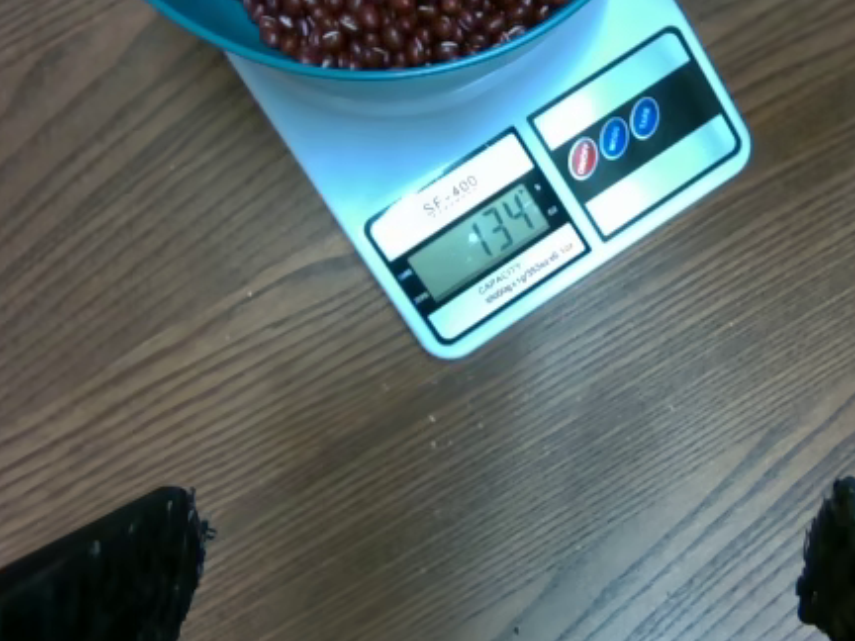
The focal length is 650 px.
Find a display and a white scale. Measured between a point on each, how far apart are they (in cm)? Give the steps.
Display: pixel (493, 234), depth ≈ 24.8 cm
White scale: pixel (493, 184), depth ≈ 24.3 cm
Gap in the image plane ≈ 1.8 cm
Depth gap = 24.8 − 24.3 = 0.5 cm
Straight-line distance = √(gap in the image plane² + depth gap²) = √(1.8² + 0.5²) = 1.9 cm
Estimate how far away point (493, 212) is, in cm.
24.6
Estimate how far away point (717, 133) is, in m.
0.252
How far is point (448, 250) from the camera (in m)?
0.245
